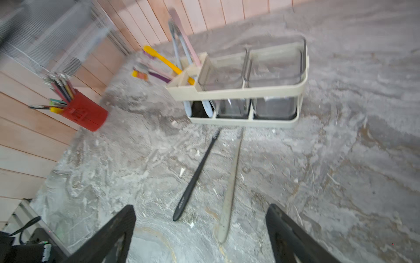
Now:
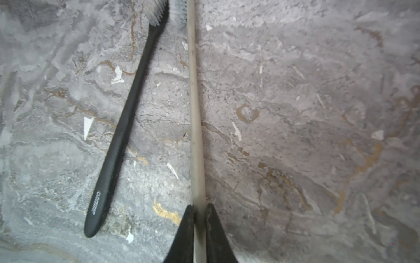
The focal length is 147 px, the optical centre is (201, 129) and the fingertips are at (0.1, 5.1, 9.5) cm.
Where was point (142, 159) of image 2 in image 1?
[202, 186]
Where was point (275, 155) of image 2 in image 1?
[257, 187]
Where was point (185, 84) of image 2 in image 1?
[223, 157]
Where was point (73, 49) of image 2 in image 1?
[182, 143]
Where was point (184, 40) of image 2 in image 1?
[224, 143]
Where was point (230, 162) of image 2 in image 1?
[239, 189]
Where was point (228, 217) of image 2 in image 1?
[238, 215]
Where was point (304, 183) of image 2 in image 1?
[269, 199]
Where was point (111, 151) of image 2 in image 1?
[191, 181]
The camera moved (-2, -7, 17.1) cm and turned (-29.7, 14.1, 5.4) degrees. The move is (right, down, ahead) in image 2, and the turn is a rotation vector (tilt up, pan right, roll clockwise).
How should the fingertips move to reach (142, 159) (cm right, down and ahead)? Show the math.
Same point in image 1: (202, 186)
Lens distortion: small, but non-square pixels can throw off triangulation
Depth by eye ≈ 11.8 cm
Right of the camera ≈ -4.7 cm
Down from the camera ≈ 2.2 cm
Offset = (right, down, depth) - fingertips = (-4.7, 2.2, 11.8) - (0.1, 5.1, 9.5) = (-4.8, -2.9, 2.3) cm
Would the fingertips close on that exact spot? no
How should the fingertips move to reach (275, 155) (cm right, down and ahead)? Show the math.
Same point in image 1: (257, 187)
Lens distortion: small
Without the rotation = (257, 187) rotated by (29.7, -14.1, -5.4) degrees = (217, 103)
Disparity in x = 217 - 275 = -58 px
Pixels from centre = 217 - 201 = 16 px
Depth = (focal length · move right - pixels from centre · move ahead) / disparity = (147 · (-2) - 16 · 17.1) / (-58) = (-294 - 273.6) / (-58) = -567.6 / (-58) = 9.8 cm
Right of the camera = (x - centre x) · depth / focal length = (275 - 201) · 9.8 / 147 = 4.9 cm
Down from the camera = (y - centre y) · depth / focal length = (155 - 129) · 9.8 / 147 = 1.7 cm
Offset = (right, down, depth) - fingertips = (4.9, 1.7, 9.8) - (0.1, 5.1, 9.5) = (4.8, -3.4, 0.3) cm
Would the fingertips close on that exact spot? no
